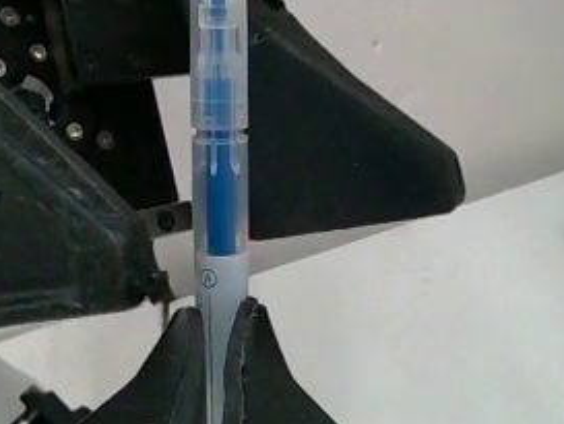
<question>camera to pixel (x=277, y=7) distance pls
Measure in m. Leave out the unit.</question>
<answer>0.229</answer>
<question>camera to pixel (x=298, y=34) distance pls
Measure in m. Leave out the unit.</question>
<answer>0.217</answer>
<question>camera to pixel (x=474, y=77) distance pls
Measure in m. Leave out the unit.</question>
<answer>0.777</answer>
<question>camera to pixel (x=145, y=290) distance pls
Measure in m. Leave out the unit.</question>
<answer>0.124</answer>
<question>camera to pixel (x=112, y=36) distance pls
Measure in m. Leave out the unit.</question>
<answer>0.219</answer>
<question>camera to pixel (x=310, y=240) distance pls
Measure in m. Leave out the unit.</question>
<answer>0.842</answer>
